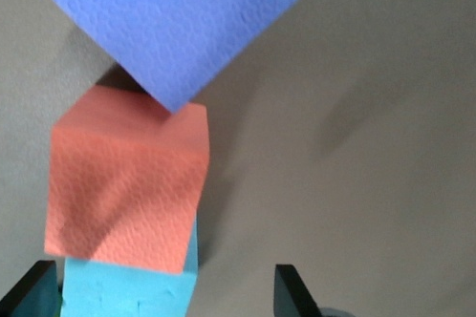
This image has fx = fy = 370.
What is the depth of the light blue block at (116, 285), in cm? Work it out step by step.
Physical span ≈ 5.9 cm
Opposite edges: (63, 280), (192, 294)
Span in the image = sqrt((192 - 63)^2 + (294 - 280)^2) = 130 px
Depth = focal length * physical span / span in the image = 370 * 5.9 / 130 = 16.8 cm
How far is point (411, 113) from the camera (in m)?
0.196
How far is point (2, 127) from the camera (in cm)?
19.8
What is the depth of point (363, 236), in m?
0.227
